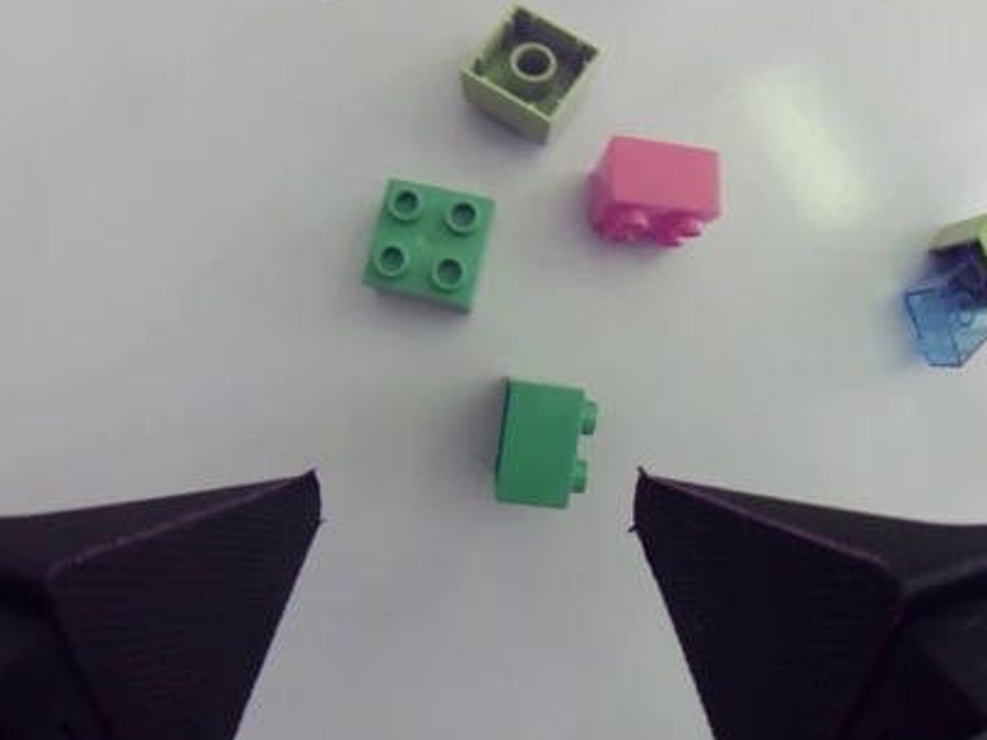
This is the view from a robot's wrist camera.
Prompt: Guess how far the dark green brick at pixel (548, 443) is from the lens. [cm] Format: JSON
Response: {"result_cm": 13.8}

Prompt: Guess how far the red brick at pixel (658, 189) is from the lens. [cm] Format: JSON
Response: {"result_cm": 13.7}

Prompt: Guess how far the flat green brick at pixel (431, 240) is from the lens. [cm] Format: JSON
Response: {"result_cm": 14.9}

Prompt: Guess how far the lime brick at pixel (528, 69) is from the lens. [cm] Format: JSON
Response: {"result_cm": 15.6}

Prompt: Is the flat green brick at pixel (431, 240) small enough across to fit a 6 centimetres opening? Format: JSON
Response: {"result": true}

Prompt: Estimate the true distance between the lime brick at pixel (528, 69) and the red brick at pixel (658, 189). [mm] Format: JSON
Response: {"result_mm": 57}

